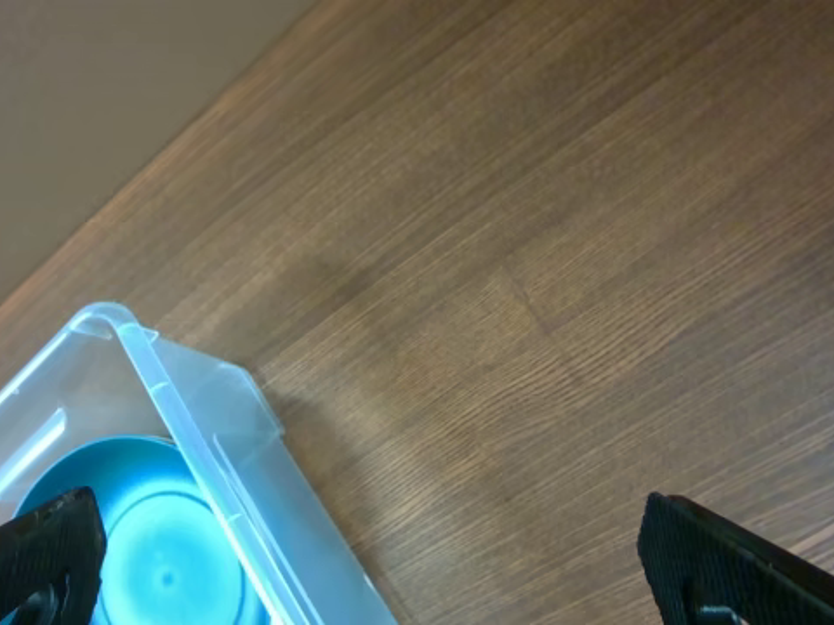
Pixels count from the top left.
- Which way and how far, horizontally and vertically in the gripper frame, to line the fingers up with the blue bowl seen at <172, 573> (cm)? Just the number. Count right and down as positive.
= (-14.5, 24.8)
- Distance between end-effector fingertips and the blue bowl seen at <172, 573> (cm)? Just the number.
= 34.9
